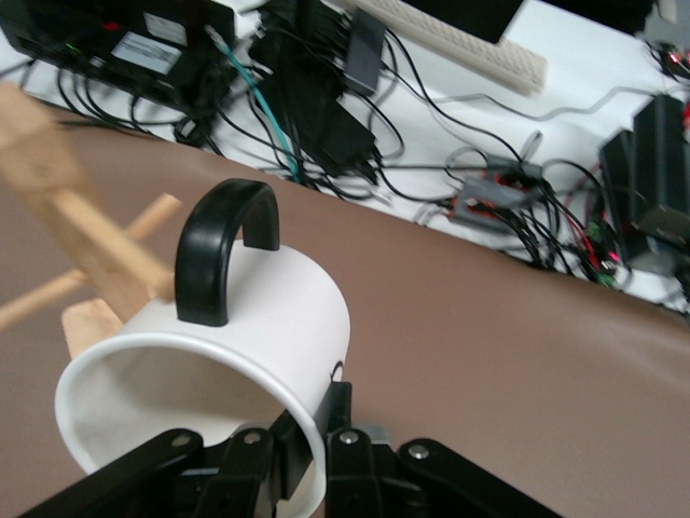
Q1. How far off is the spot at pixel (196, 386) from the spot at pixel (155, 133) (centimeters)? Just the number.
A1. 47.8

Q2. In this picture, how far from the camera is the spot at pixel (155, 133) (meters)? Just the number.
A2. 0.566

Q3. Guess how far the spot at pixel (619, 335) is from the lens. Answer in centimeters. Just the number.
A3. 58.2

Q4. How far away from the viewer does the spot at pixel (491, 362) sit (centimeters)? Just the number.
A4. 52.2

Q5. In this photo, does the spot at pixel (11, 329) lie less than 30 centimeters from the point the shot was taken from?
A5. no

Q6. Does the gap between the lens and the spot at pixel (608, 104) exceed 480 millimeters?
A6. yes

